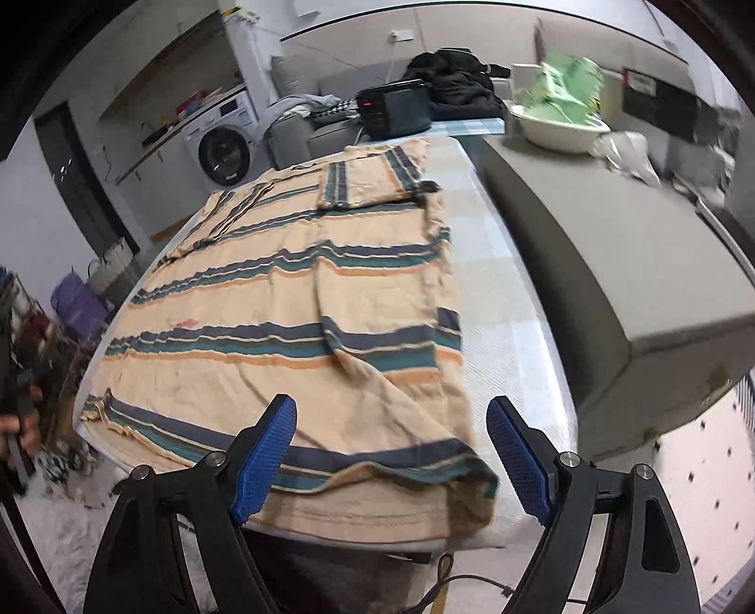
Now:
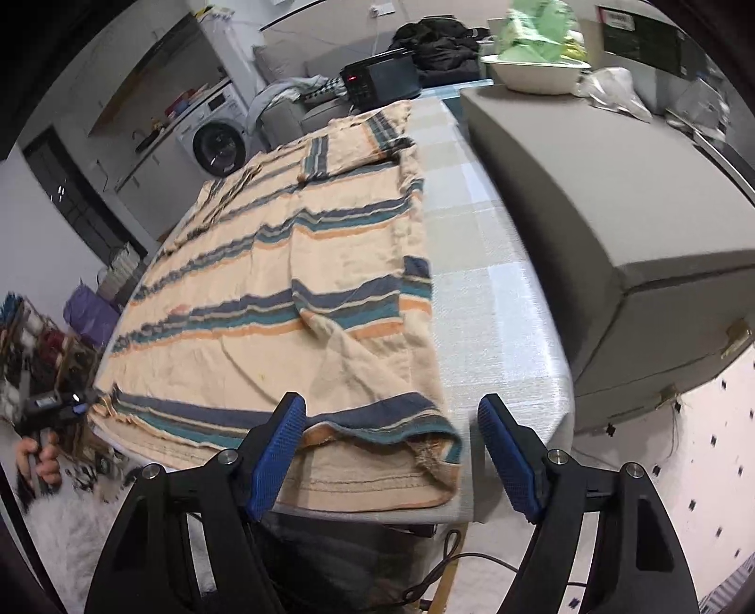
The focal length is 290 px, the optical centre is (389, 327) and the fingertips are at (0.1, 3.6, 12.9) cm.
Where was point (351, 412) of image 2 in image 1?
[391, 452]
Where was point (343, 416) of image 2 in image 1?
[382, 456]
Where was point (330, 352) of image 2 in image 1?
[367, 394]
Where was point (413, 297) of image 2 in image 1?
[447, 348]
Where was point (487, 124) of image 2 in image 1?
[510, 178]
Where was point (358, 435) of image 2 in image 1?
[400, 475]
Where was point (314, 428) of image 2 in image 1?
[356, 467]
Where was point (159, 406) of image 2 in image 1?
[164, 423]
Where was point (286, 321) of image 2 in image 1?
[314, 357]
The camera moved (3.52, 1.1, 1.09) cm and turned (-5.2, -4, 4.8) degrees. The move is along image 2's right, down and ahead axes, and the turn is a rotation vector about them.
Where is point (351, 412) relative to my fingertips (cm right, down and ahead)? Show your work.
Same point in image 1: (391, 452)
Lens distortion: small
With the camera's turn undone = (391, 452) rotated by (5.2, 4, -4.8) degrees = (420, 421)
Shift in x = 420 - 351 = 69 px
Pixels from centre = 420 - 389 = 31 px
Depth = (focal length * move right - pixels from centre * move ahead) / shift = (290 * 3.52 - 31 * 1.09) / 69 = (1020.8 - 33.79) / 69 = 987.01 / 69 = 14.3 cm
Right of the camera = (x - centre x) * depth / focal length = (351 - 389) * 14.3 / 290 = -1.9 cm
Down from the camera = (y - centre y) * depth / focal length = (412 - 327) * 14.3 / 290 = 4.2 cm
From the fingertips = (right, down, depth) - fingertips = (-1.9, 4.2, 14.3) - (0.1, 3.6, 12.9) = (-2.0, 0.6, 1.4) cm
Between the fingers? maybe
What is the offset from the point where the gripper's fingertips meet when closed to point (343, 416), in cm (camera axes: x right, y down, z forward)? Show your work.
Same point in image 1: (382, 456)
Lens distortion: small
With the camera's turn undone = (382, 456) rotated by (5.2, 4, -4.8) degrees = (412, 425)
Shift in x = 412 - 343 = 69 px
Pixels from centre = 412 - 389 = 23 px
Depth = (focal length * move right - pixels from centre * move ahead) / shift = (290 * 3.52 - 23 * 1.09) / 69 = (1020.8 - 25.07) / 69 = 995.73 / 69 = 14.4 cm
Right of the camera ≈ -2.4 cm
Down from the camera ≈ 4.6 cm
From the fingertips = (right, down, depth) - fingertips = (-2.4, 4.6, 14.4) - (0.1, 3.6, 12.9) = (-2.5, 1.0, 1.5) cm
Between the fingers? maybe
